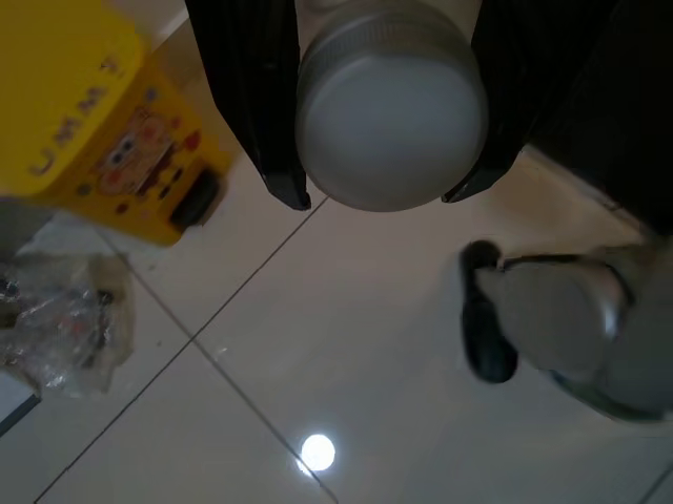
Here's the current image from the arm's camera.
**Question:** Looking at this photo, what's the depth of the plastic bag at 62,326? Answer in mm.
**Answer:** 634 mm, roughly.

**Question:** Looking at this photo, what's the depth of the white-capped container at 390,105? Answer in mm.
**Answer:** 72 mm, roughly.

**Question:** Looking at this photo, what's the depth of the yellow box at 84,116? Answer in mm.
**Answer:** 446 mm, roughly.

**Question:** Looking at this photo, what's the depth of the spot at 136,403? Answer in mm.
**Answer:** 617 mm, roughly.

